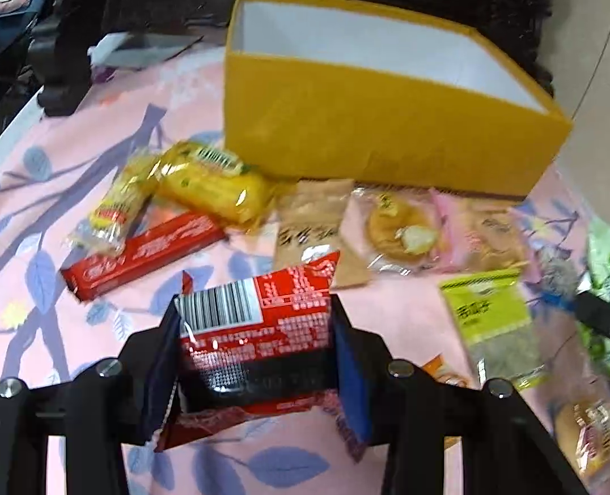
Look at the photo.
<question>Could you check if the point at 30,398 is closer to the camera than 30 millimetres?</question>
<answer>No.</answer>
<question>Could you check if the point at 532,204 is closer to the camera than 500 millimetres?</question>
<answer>Yes.</answer>
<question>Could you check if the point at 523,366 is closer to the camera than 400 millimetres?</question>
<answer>Yes.</answer>
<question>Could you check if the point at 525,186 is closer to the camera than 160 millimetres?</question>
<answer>No.</answer>
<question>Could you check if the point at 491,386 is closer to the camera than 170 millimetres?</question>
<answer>Yes.</answer>
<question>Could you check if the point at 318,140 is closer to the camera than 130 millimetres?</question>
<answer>No.</answer>
